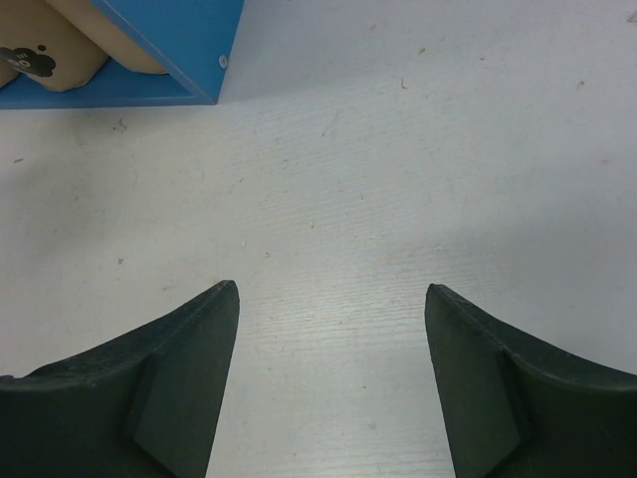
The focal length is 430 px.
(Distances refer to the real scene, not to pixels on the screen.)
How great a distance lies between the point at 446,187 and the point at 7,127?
1.470 feet

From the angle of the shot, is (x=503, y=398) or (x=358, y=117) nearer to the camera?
(x=503, y=398)

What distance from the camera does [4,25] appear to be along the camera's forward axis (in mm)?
338

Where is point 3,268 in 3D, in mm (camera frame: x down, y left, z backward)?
(27, 285, -402)

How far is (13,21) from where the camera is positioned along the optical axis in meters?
0.337

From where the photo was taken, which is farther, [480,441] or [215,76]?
[215,76]

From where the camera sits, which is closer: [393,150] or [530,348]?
[530,348]

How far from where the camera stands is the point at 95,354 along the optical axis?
0.086m

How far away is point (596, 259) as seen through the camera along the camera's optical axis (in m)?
0.227

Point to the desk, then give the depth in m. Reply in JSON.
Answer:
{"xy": [478, 149], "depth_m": 0.268}

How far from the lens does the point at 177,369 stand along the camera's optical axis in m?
0.094

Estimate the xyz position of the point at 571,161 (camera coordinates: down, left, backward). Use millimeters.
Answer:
(-45, -149, -245)

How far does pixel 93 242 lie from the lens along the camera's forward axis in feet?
1.210

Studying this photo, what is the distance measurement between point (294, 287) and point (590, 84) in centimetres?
22.4

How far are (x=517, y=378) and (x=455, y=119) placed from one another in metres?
0.236

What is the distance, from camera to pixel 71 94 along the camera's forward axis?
0.415 meters

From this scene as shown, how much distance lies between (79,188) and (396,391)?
12.74 inches

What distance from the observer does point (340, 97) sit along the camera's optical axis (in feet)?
1.034
